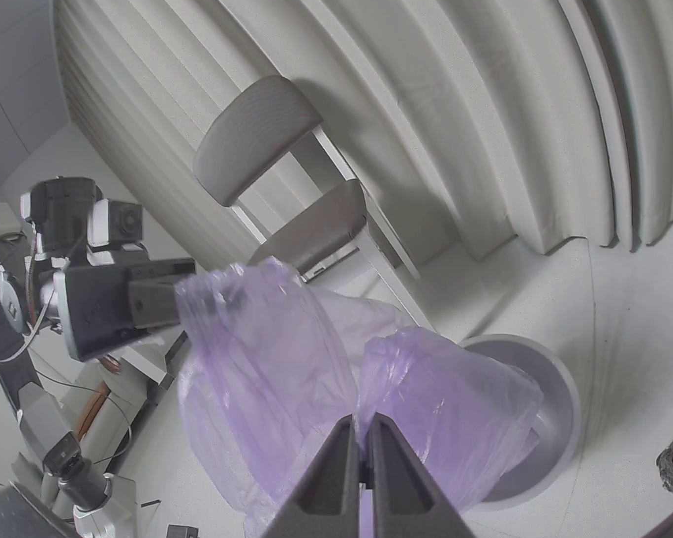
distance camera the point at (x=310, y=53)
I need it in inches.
22.8 inches.
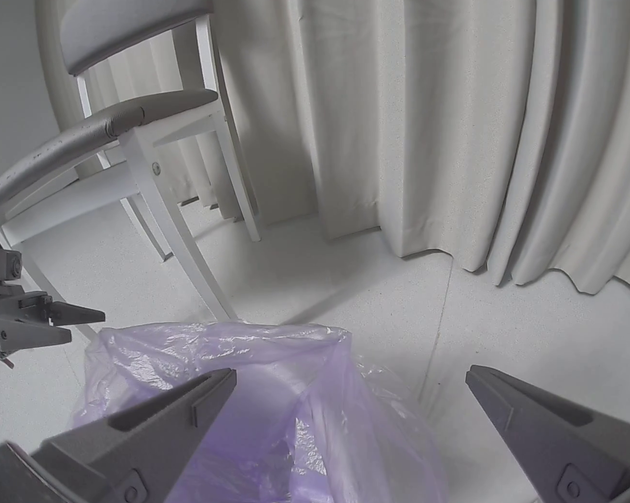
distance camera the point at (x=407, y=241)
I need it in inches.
21.6 inches.
